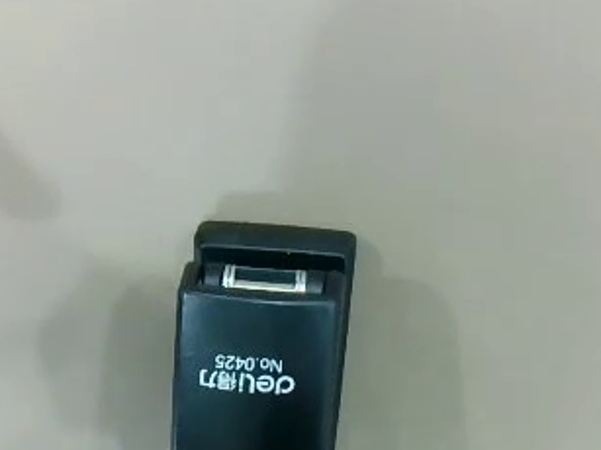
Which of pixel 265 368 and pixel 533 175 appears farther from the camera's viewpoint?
pixel 533 175

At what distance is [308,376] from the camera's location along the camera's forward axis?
11.8 centimetres

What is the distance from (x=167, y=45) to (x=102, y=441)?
97mm

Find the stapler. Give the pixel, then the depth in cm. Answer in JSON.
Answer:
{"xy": [259, 396], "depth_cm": 11.8}

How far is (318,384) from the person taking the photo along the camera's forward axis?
0.118 meters

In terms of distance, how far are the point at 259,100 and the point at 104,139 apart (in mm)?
33

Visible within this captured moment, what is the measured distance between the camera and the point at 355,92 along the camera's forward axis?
0.445ft

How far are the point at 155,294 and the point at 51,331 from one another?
0.093ft

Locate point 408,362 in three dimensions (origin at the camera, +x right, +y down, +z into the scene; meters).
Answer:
(0.024, 0.030, 0.154)

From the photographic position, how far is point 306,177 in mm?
142

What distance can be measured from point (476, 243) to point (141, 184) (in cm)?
7.0

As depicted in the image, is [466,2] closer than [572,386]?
Yes

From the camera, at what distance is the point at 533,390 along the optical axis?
154mm

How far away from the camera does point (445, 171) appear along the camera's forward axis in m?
0.139

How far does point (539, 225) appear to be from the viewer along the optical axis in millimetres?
141

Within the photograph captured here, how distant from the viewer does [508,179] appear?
139 millimetres

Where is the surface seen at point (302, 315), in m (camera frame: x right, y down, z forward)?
(0.000, 0.015, 0.117)

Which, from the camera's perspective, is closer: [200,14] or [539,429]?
[200,14]
